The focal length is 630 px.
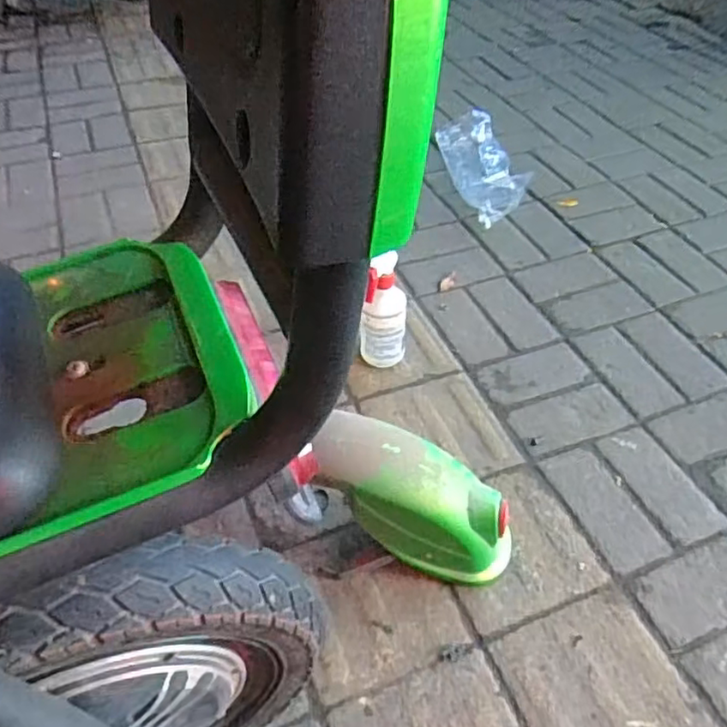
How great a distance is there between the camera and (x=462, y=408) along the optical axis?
3.252 feet

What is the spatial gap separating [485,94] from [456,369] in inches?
45.63

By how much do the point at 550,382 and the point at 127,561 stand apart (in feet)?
2.595

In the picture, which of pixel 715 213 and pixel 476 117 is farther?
pixel 476 117

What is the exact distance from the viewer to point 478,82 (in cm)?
189.9

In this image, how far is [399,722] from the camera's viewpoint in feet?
2.217

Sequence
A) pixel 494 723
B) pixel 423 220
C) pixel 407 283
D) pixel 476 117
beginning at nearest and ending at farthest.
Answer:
pixel 494 723, pixel 407 283, pixel 423 220, pixel 476 117

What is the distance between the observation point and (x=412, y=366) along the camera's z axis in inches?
40.76

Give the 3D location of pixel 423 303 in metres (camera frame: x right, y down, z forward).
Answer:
(0.110, -0.110, 1.160)

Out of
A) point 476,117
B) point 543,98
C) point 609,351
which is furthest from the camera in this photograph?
point 543,98

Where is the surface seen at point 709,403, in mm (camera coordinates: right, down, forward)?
(558, 64, 1013)

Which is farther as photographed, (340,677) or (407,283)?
(407,283)

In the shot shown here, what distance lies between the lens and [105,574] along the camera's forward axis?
369mm

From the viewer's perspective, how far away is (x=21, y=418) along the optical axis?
0.222 metres

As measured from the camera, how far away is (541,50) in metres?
2.075

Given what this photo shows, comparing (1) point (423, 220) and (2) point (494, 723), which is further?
(1) point (423, 220)

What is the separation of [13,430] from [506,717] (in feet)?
2.127

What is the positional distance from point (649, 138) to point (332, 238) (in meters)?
1.797

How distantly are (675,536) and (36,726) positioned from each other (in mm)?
815

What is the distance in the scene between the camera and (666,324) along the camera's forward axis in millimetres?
1138

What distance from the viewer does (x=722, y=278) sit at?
1.231 metres

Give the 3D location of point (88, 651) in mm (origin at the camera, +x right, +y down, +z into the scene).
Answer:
(-156, 164, 356)

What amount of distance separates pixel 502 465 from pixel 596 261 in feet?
1.802
